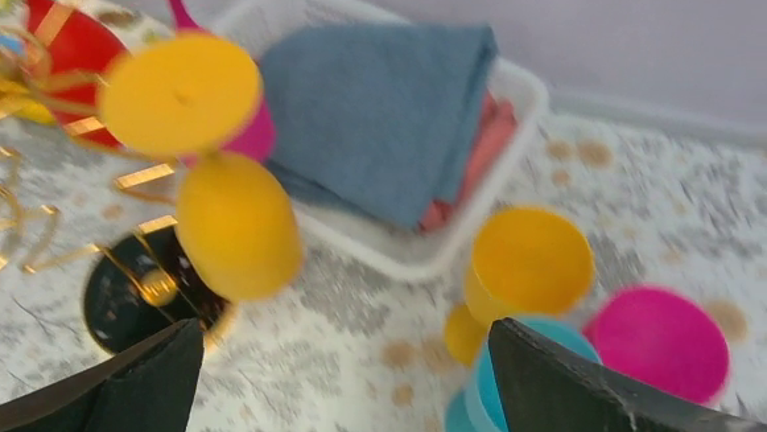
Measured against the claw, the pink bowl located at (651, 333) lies right.
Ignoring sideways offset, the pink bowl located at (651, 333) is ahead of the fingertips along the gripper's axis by 10.5 cm.
